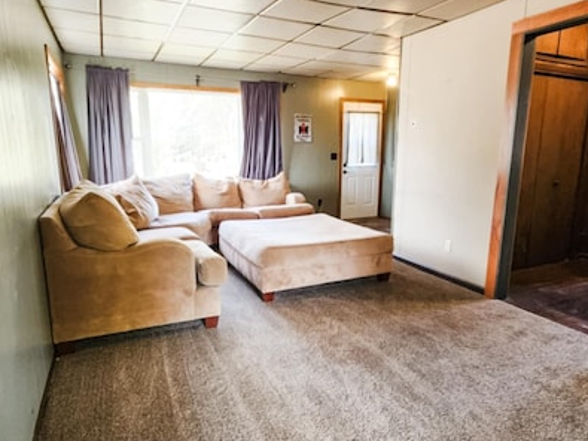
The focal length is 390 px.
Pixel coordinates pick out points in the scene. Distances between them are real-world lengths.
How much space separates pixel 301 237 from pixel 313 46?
2.32 m

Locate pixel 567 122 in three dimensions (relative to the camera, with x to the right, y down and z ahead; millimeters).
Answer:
(2840, -1008, 4077)

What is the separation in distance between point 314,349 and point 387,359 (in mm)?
446

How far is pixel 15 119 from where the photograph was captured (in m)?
1.89

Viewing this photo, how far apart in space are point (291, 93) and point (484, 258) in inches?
160

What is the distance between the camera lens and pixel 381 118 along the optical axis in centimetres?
713

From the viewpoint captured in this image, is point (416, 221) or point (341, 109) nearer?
point (416, 221)

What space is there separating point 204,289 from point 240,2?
7.32ft

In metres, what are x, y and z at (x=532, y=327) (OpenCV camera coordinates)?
(1.68, 0.75, 2.75)

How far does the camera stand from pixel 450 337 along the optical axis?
2581 millimetres

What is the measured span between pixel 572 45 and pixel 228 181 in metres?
4.06

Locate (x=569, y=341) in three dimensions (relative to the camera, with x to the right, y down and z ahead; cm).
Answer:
(179, 79, 253)

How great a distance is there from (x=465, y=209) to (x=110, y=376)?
3033 millimetres

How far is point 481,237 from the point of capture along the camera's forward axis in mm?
3366

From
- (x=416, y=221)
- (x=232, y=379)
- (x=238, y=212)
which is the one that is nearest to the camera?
(x=232, y=379)

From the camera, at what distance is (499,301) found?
3209 mm

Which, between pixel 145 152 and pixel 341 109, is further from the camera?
pixel 341 109

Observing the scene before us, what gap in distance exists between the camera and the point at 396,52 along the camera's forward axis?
15.6 ft

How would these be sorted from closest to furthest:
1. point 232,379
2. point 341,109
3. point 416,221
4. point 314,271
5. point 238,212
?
point 232,379
point 314,271
point 416,221
point 238,212
point 341,109

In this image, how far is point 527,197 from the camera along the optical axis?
13.2 feet

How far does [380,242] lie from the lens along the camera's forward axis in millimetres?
3510

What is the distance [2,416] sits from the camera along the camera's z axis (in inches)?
49.4

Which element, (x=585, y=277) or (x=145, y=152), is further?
(x=145, y=152)
